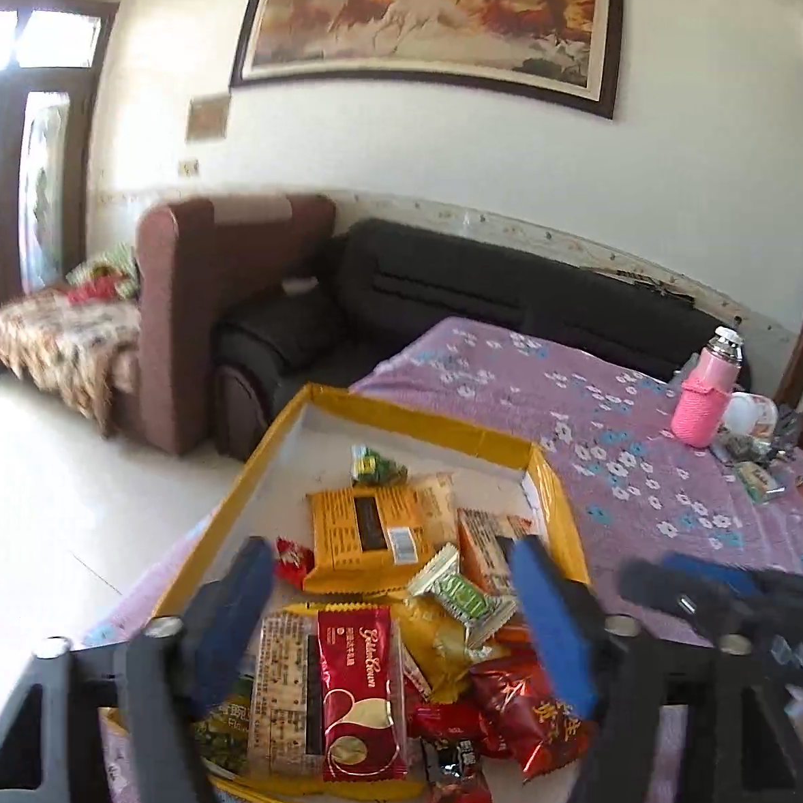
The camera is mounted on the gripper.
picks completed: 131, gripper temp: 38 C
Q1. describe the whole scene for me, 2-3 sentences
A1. An open box of wrapped snacks and sweets sits on a table with a purple floral cloth, with blue-tipped gripper fingers in front of it. A pink bottle and some clutter are at the right side of the table. Behind are a black sofa, a reddish-brown piece of furniture and a framed painting on a white wall.

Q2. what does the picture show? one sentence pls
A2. A gripper's view of a living room, with a yellow-edged box full of packaged snacks on a table covered by a flowery purple cloth.

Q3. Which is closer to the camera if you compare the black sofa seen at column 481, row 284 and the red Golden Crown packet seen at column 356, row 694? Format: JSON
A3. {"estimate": "red Golden Crown packet"}

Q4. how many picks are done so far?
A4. 131 picks

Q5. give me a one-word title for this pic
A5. Snacks

